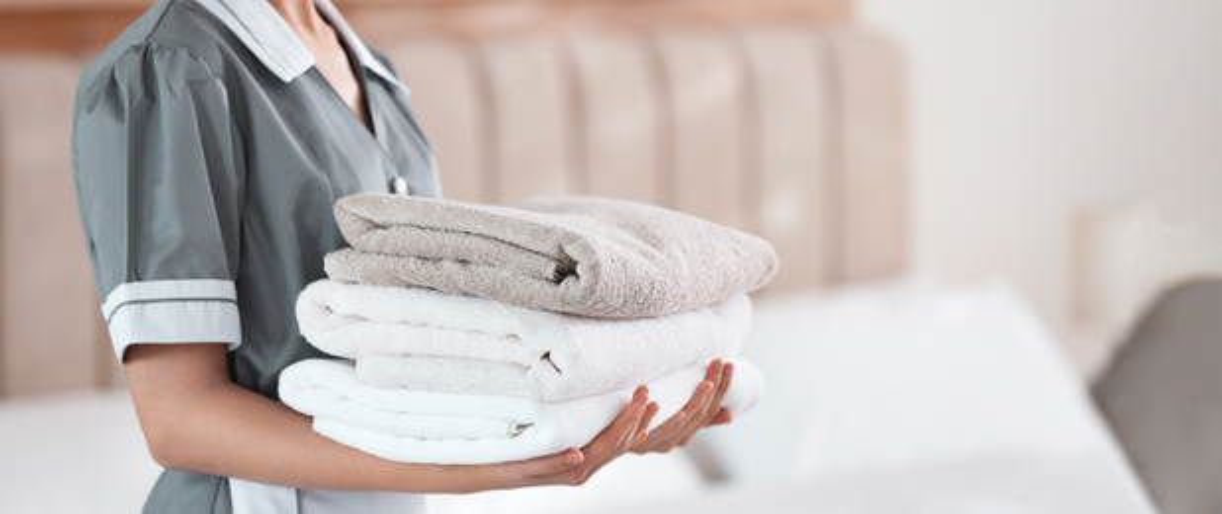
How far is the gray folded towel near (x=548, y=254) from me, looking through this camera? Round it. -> 1.5 m
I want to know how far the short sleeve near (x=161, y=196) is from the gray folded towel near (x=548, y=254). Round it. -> 0.3 m
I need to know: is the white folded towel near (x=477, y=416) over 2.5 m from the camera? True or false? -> false
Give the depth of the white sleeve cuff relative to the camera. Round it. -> 1.5 m
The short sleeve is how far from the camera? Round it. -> 1.5 m
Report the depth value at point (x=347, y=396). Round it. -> 1.6 m
